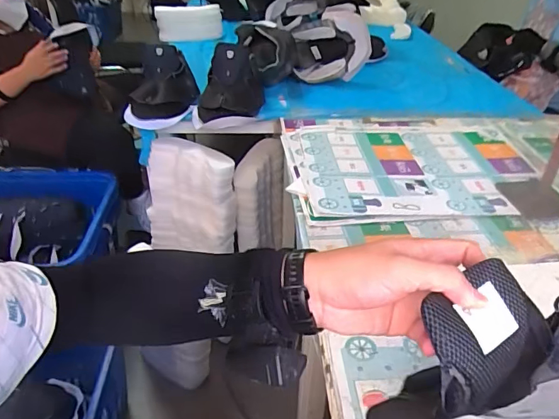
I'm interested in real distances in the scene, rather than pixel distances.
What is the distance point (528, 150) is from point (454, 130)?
0.195m

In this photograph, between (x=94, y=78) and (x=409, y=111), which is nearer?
(x=409, y=111)

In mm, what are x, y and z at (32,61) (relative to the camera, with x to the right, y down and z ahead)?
(-884, -530, 1618)

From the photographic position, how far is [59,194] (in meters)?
1.697

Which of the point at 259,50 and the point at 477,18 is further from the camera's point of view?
the point at 477,18

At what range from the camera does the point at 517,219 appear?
89.2cm

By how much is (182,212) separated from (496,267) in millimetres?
1216

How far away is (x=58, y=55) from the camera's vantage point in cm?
158.4

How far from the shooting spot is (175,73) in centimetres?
134.6

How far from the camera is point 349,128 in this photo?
1243mm

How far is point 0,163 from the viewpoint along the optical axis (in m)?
1.854

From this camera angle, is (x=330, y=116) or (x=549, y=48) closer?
(x=330, y=116)

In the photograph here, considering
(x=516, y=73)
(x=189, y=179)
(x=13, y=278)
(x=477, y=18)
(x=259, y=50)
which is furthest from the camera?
(x=477, y=18)

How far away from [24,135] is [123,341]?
160.2 centimetres

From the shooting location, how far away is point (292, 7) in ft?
6.583

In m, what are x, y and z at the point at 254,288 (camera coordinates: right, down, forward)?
(-0.020, 0.064, 0.363)

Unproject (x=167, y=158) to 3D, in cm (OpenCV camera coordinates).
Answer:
(-32.4, -14.8, 130.4)

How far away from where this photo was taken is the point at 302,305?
0.347m

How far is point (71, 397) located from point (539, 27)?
2391 millimetres

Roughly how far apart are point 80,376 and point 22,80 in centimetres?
106.0

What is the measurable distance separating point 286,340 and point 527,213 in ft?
2.387

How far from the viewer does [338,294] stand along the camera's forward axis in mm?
332

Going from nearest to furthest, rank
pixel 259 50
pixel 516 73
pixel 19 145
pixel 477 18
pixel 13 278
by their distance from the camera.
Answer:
pixel 13 278 → pixel 259 50 → pixel 19 145 → pixel 516 73 → pixel 477 18
